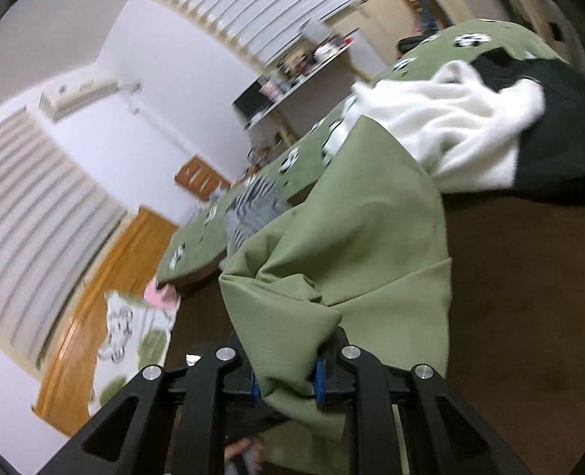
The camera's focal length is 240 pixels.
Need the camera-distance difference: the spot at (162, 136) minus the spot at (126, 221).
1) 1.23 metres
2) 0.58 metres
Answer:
2)
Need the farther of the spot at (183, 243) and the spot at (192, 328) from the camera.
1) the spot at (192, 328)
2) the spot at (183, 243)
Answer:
2)
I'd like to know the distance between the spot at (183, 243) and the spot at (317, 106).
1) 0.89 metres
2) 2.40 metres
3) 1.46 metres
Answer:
3)
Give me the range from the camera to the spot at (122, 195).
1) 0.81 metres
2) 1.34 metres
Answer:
2)
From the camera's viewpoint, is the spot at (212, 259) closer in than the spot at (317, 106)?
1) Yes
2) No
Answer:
1)
